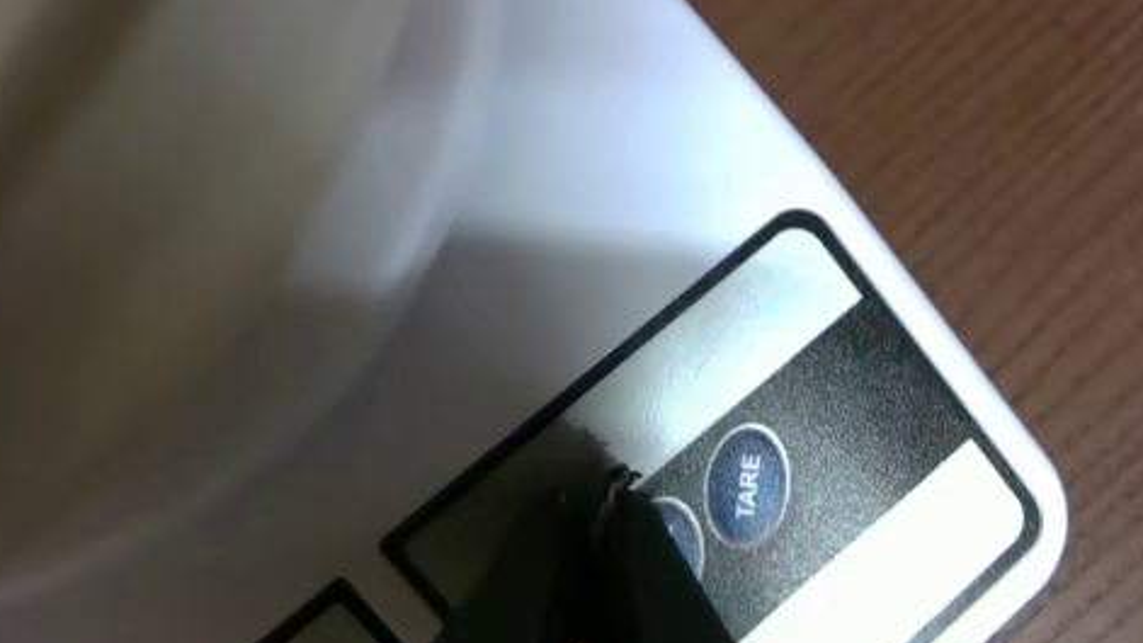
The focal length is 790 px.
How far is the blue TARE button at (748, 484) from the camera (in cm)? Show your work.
True size ≈ 1.5 cm
Opposite edges: (748, 425), (748, 547)
Apparent size = 547 − 425 = 122 px
Distance from the camera = focal length × true size ÷ apparent size = 790 × 1.5 ÷ 122 = 9.7 cm
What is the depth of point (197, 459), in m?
0.094
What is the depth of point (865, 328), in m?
0.101
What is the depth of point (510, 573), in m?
0.071
